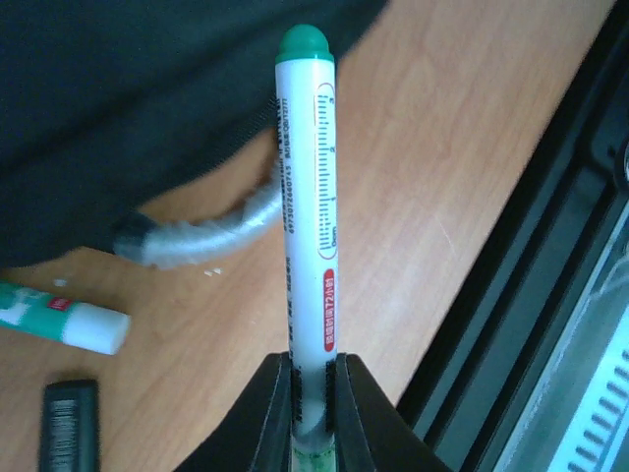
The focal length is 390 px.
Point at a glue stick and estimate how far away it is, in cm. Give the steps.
Location: (65, 322)
Opposite edges: (55, 339), (66, 298)
Size in the image = √((66 - 55)² + (339 - 298)²) = 42 px
Physical size ≈ 1.8 cm
Distance from the camera = focal length · physical size / size in the image = 390 · 1.8 / 42 = 16.7 cm
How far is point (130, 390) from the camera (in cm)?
19.2
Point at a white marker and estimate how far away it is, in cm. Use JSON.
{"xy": [308, 198], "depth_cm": 8.0}
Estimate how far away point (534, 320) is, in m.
0.231
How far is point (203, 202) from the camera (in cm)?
20.1
